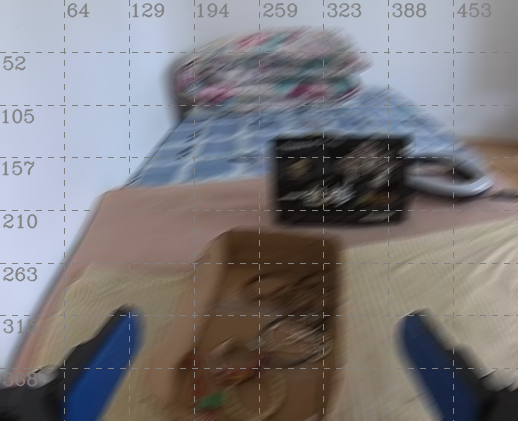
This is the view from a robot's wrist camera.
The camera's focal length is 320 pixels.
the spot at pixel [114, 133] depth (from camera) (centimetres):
73
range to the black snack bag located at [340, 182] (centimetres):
51
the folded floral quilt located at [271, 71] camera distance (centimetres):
114
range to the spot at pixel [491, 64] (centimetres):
143
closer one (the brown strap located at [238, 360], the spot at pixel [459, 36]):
brown strap located at [238, 360]
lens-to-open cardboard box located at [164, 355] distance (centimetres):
28
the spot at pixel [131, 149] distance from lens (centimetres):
83
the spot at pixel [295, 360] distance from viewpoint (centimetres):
31
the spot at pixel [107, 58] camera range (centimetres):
67
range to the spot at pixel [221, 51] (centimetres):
107
